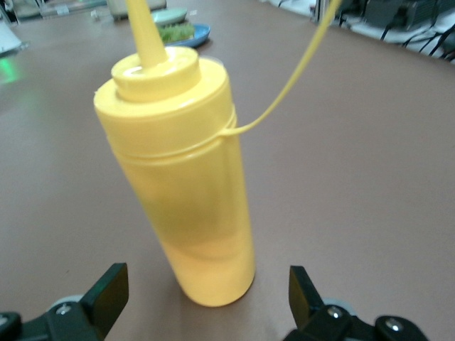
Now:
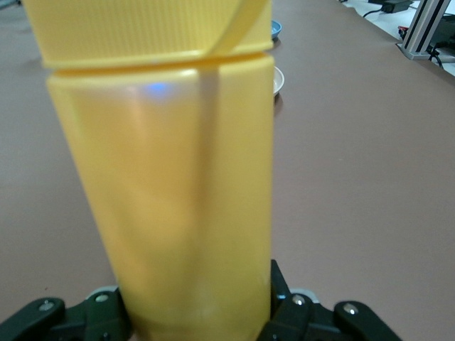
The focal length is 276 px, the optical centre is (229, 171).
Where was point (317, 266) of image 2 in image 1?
[284, 188]
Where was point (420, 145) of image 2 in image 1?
[344, 88]
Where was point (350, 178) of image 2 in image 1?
[295, 124]
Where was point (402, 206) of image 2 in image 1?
[339, 132]
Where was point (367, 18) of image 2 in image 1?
[282, 6]
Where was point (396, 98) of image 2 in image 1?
[319, 60]
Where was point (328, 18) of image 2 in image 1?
[248, 13]
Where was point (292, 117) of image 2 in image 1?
[237, 94]
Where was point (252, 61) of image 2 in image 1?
moved
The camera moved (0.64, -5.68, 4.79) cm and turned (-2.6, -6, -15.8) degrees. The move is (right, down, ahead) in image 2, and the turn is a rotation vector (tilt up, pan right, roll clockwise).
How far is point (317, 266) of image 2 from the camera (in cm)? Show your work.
Match in image 1: (284, 188)
Lens distortion: small
Without the rotation = (284, 188) rotated by (2.6, 6, 15.8) degrees = (309, 195)
Shift in y = 195 - 266 = -71 px
Pixels from centre = 195 - 171 = 24 px
Depth = (focal length × move down - pixels from centre × move ahead) / shift = (276 × (-5.68) - 24 × 4.79) / (-71) = (-1567.68 - 114.96) / (-71) = -1682.64 / (-71) = 23.7 cm
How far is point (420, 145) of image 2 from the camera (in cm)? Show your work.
Match in image 1: (344, 88)
Lens distortion: small
Without the rotation = (344, 88) rotated by (2.6, 6, 15.8) degrees = (403, 110)
Shift in y = 110 - 145 = -35 px
Pixels from centre = 110 - 171 = -61 px
Depth = (focal length × move down - pixels from centre × move ahead) / shift = (276 × (-5.68) - (-61) × 4.79) / (-35) = (-1567.68 - (-292.19)) / (-35) = -1275.49 / (-35) = 36.4 cm
